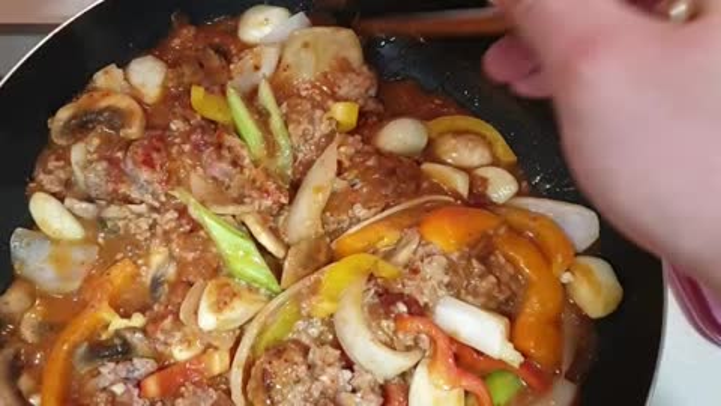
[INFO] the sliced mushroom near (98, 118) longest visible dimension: 4.4 cm
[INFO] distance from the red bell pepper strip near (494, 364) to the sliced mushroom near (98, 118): 21.7 cm
